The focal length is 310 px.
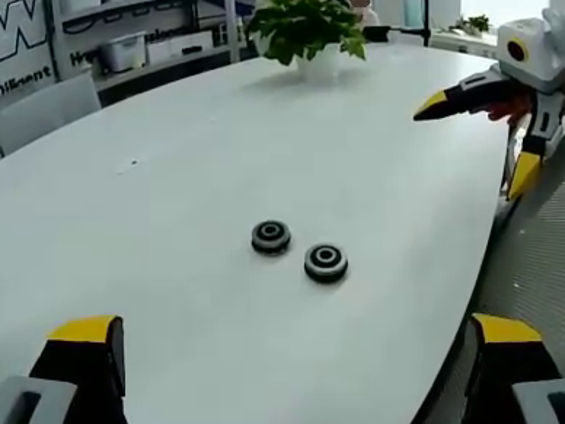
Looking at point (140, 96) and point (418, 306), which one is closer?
point (418, 306)

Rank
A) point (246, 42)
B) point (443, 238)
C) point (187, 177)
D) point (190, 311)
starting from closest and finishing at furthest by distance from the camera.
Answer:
1. point (190, 311)
2. point (443, 238)
3. point (187, 177)
4. point (246, 42)

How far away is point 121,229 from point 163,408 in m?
0.265

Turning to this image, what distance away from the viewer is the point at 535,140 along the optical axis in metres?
0.217

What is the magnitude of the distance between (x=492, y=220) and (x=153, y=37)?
298.8 centimetres

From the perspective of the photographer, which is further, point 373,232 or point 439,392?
point 373,232

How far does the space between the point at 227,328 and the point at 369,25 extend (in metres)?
2.168

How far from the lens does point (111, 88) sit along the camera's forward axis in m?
2.187

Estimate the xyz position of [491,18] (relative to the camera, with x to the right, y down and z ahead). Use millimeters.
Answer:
(3524, -3222, 3548)

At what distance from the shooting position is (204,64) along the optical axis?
107.25 inches

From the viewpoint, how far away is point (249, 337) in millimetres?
259

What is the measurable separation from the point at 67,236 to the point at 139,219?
0.128m

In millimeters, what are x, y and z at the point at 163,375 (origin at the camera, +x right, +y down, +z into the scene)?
(-105, 144, 229)

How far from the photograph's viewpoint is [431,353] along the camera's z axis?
0.728 ft

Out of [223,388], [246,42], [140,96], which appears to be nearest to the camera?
[223,388]

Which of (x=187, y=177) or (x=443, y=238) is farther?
(x=187, y=177)

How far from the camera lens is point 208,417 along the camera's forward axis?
0.655 feet

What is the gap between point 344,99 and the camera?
2.420 ft

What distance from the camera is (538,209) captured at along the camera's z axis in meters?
0.278

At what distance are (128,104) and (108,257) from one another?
80.2 cm

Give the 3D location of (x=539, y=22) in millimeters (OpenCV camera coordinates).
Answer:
(246, -176, 174)

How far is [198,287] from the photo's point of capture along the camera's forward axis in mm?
308

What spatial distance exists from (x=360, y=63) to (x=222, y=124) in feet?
2.473
